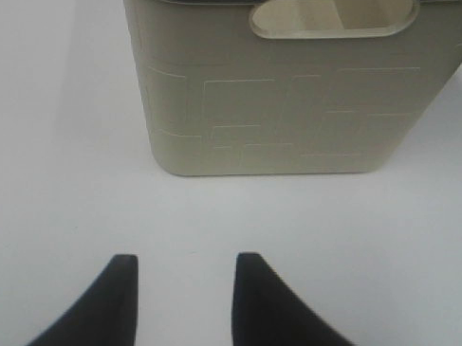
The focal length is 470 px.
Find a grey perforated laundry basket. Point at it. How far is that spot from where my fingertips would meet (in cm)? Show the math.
Where the fingertips would meet: pixel (185, 287), depth ≈ 12.0 cm
Grey perforated laundry basket: pixel (300, 63), depth ≈ 30.0 cm
Ahead = object depth − fingertip depth = 30.0 − 12.0 = 18.0 cm
Right of the fingertips ≈ 7.2 cm
Down from the fingertips ≈ -9.5 cm
Distance = √(ahead² + right² + down²) = √(18.0² + 7.2² + (-9.5)²) = 21.6 cm
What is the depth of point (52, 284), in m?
0.361
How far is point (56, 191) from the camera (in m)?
0.411
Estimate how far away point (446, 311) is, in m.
0.348
